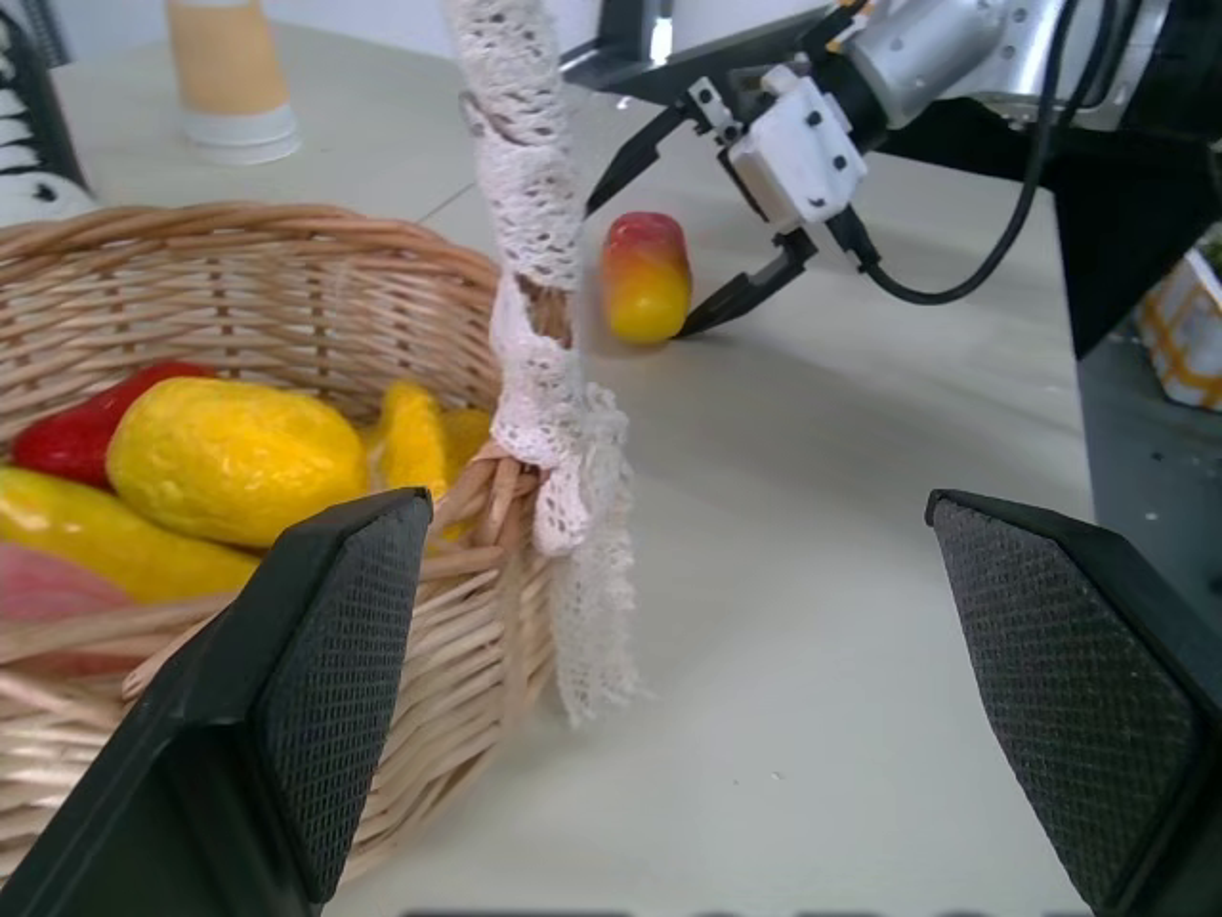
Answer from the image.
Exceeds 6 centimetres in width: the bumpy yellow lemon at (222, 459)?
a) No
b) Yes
a) No
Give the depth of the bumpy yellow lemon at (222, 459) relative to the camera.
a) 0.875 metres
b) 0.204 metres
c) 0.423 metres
b) 0.204 metres
